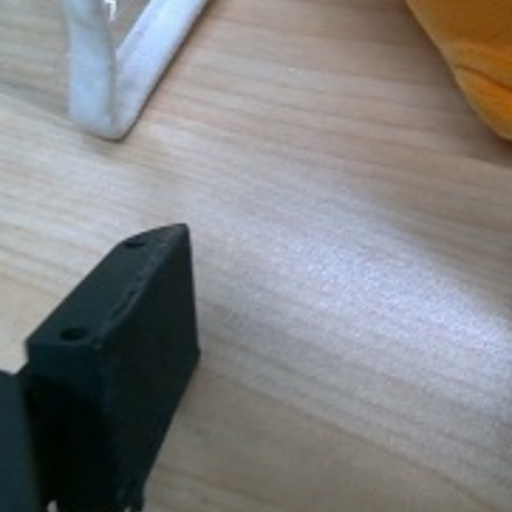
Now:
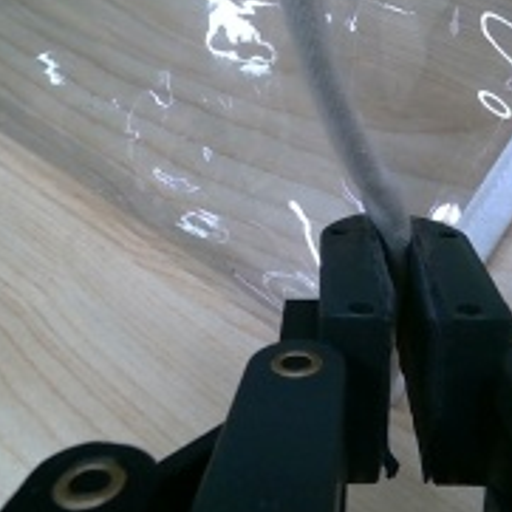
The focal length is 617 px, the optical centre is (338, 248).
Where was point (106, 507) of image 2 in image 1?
on the gripper
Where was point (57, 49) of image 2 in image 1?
out of view
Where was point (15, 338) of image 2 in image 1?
out of view
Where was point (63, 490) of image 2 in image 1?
on the gripper
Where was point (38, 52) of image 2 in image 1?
out of view
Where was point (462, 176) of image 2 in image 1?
out of view
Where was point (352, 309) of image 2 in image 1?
on the gripper
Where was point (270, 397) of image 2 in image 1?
on the gripper
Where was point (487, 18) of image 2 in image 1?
out of view
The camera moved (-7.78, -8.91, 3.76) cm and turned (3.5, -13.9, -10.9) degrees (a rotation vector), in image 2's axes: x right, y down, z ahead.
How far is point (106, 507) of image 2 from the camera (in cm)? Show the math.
Match in image 1: it moves with the camera, so can't triangulate
Depth ≈ 5.4 cm
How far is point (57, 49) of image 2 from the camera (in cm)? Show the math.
Match in image 1: out of view, so can't triangulate
Depth ≈ 19.9 cm
